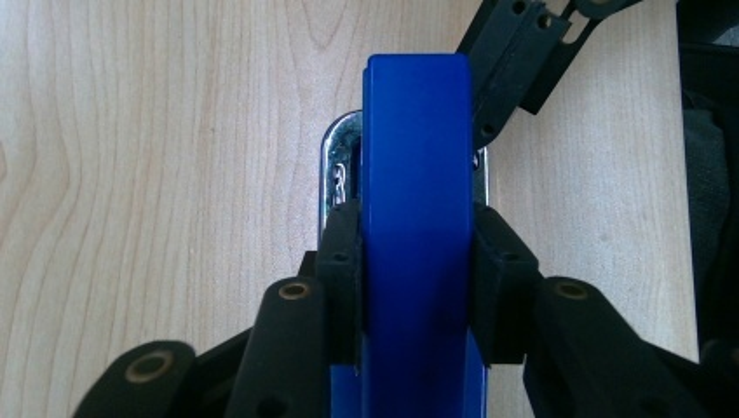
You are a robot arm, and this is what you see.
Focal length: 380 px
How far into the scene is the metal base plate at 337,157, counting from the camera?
113 millimeters

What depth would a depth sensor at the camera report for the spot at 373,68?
73 millimeters

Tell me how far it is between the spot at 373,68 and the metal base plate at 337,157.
43 millimeters

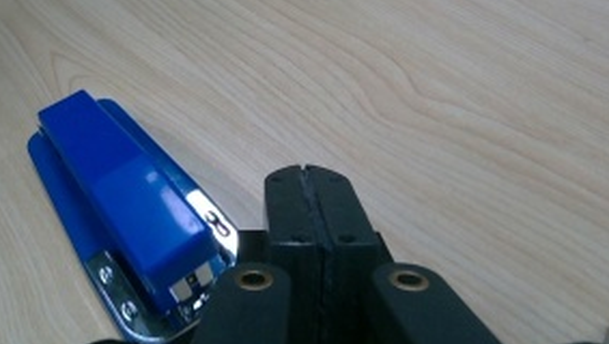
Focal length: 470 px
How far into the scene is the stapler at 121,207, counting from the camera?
137 millimeters

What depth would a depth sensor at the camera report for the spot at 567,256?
187 millimeters

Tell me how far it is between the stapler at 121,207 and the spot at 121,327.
47 millimeters

